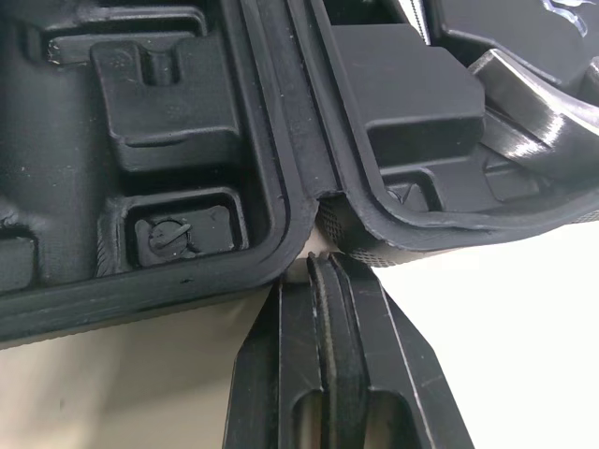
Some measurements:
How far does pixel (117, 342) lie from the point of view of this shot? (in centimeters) 8.6cm
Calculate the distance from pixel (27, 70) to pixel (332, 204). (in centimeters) 8.1cm
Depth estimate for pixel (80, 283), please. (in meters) 0.063m
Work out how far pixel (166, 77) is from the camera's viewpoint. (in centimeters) 9.0cm
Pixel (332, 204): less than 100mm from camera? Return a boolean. True
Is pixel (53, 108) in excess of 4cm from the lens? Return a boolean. True
